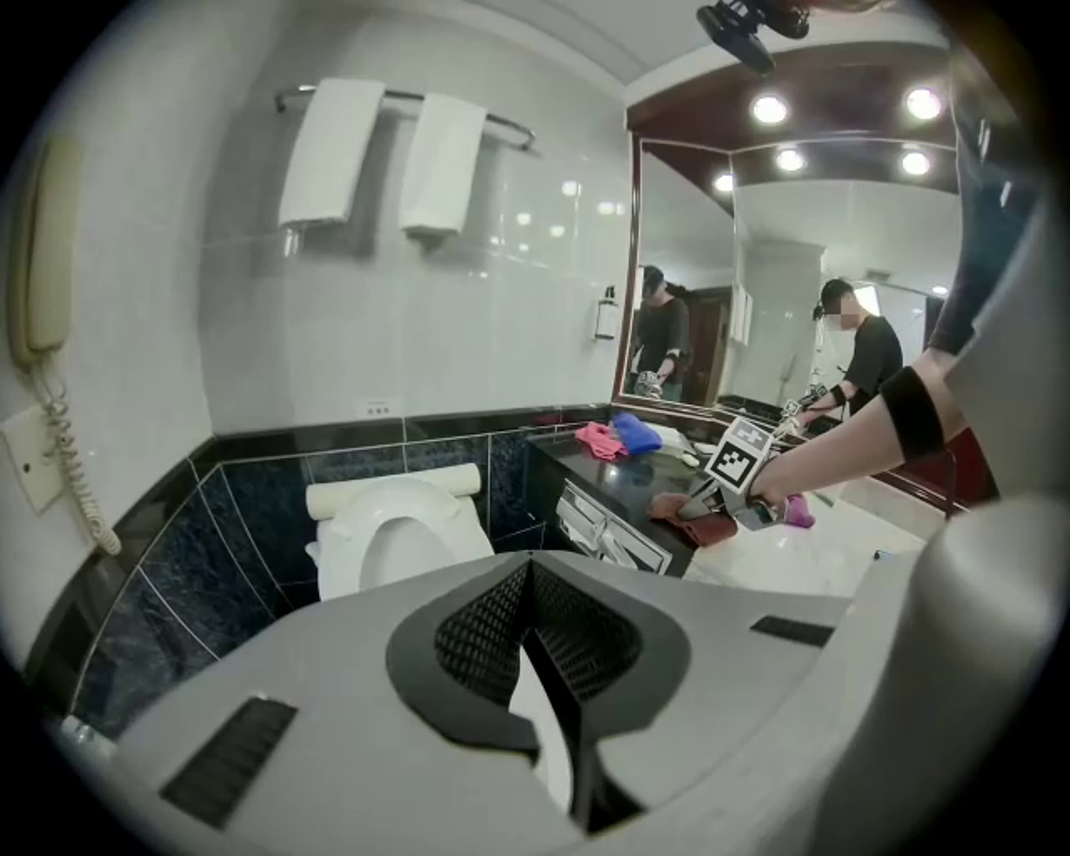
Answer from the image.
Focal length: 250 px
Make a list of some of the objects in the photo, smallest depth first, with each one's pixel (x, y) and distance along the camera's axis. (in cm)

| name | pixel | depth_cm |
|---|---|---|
| white toilet | [373, 532] | 36.5 |
| blue cloth | [636, 435] | 68.9 |
| wall soap dispenser | [609, 316] | 70.7 |
| pink cloth | [596, 435] | 75.2 |

